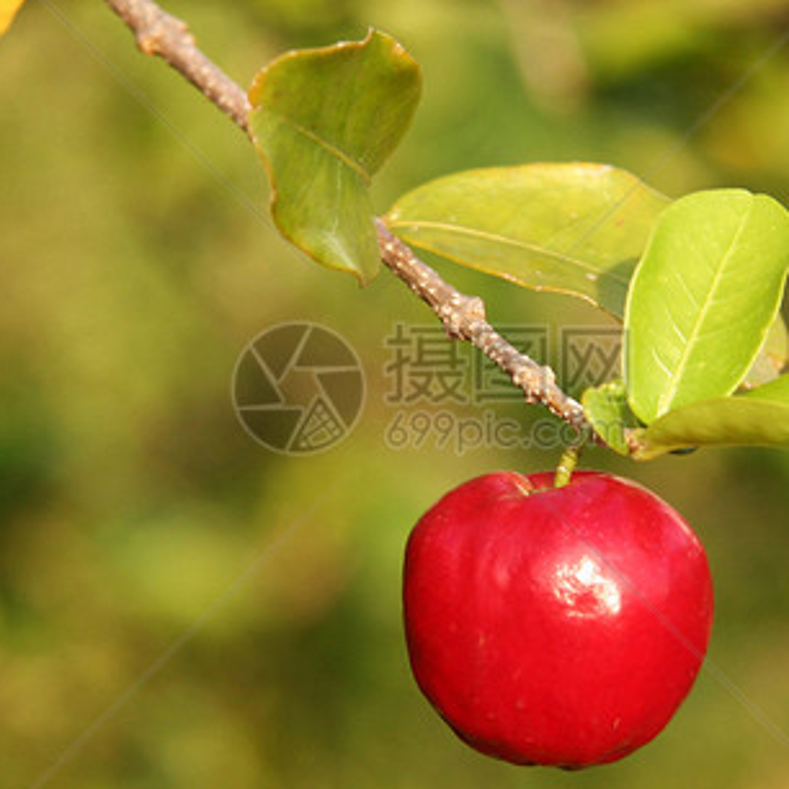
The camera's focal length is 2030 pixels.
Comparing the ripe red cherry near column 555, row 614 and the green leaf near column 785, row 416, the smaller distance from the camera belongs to the green leaf.
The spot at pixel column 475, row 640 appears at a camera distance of 155 mm.
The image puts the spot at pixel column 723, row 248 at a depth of 146 mm.
